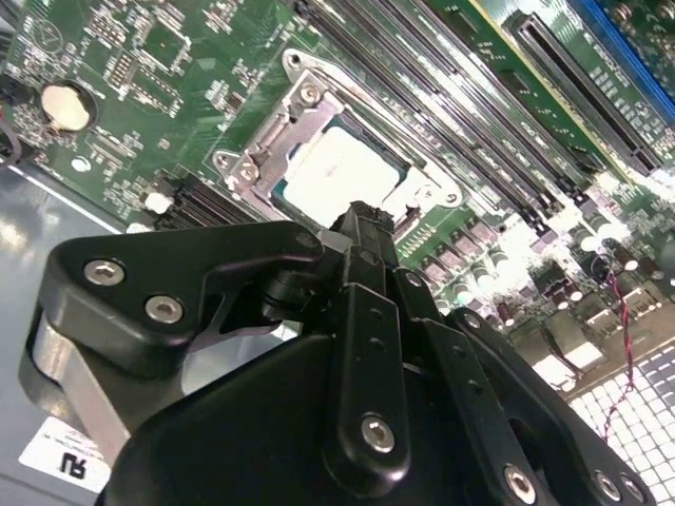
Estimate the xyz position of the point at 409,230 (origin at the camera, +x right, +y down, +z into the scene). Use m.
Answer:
(0.036, -0.010, 0.201)

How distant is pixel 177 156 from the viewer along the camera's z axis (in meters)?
0.195

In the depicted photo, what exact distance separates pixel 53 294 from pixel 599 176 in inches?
7.52

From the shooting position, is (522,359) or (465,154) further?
(465,154)

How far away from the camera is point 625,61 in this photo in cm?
16.4

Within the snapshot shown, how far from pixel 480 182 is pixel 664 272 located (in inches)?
4.23

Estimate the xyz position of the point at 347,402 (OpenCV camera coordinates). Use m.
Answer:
(0.002, 0.024, 0.066)

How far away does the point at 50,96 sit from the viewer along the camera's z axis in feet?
0.581

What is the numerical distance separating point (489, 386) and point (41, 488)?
0.441ft

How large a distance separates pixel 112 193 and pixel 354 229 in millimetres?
137

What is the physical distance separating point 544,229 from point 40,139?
0.236m

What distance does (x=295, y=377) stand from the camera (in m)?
0.074

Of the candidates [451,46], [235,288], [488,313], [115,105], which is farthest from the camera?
[488,313]

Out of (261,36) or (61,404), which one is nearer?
(61,404)

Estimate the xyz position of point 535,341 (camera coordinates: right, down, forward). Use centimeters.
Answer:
(10.9, 4.9, 22.6)

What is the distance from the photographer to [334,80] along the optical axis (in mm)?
171

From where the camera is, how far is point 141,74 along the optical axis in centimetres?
17.7

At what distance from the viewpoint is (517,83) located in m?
0.156

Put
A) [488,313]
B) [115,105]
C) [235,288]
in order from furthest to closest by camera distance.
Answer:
[488,313] > [115,105] > [235,288]

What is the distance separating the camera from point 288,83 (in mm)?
176

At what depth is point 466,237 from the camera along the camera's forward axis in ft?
0.668

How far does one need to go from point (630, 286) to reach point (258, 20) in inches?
8.36
